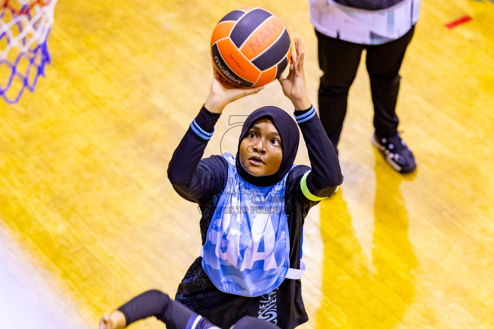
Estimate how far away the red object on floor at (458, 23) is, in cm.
781.2
